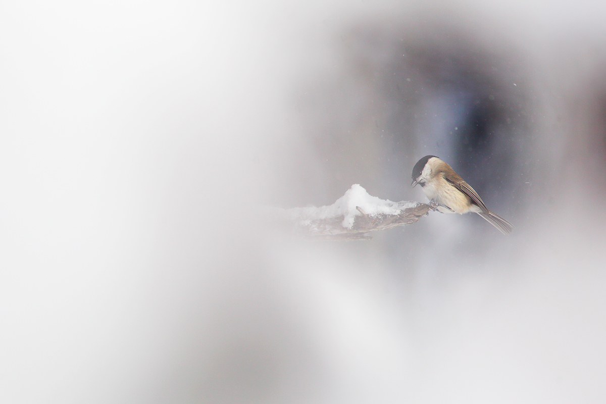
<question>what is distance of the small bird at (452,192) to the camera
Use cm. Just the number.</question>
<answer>41.1</answer>
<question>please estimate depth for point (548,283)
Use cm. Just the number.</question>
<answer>45.3</answer>
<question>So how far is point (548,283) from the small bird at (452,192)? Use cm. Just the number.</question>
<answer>16.5</answer>
